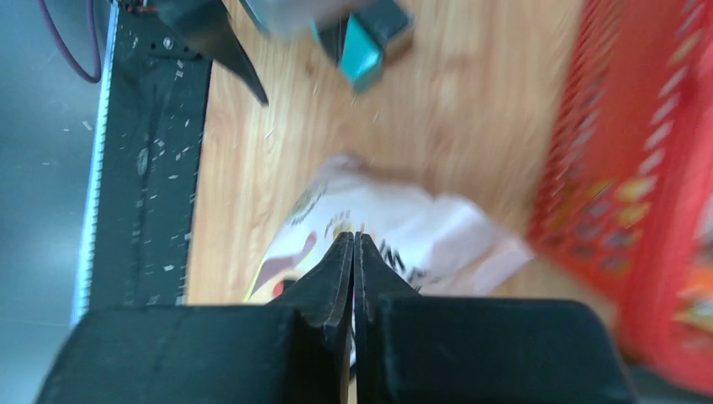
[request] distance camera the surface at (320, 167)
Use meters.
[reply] 0.408 meters.
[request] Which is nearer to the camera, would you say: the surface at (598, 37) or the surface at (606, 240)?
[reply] The surface at (606, 240).
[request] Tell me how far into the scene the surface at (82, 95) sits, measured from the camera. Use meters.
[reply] 0.426 meters.
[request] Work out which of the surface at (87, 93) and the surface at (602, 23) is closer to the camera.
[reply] The surface at (602, 23).
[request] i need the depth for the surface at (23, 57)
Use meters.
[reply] 0.433 meters.
